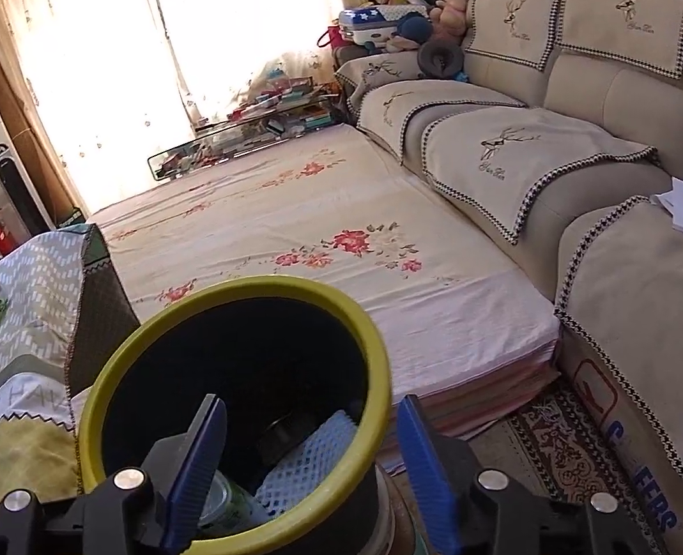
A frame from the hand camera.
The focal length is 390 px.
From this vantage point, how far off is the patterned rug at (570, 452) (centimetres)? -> Maybe 74.9 cm.
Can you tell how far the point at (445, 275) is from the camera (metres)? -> Approximately 1.023 m.
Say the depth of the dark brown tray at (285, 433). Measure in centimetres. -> Around 36.8 cm.
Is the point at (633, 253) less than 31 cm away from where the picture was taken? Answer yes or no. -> No.
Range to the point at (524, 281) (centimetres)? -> It's 93.8 cm away.
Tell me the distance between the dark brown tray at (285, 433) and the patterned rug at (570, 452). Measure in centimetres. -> Around 75.7 cm.
